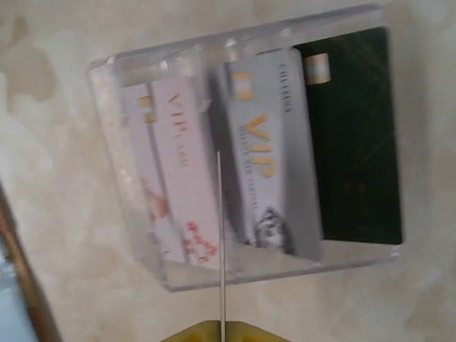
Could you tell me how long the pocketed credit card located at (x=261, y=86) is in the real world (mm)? 85
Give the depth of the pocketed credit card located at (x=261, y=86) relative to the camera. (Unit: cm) 15.9
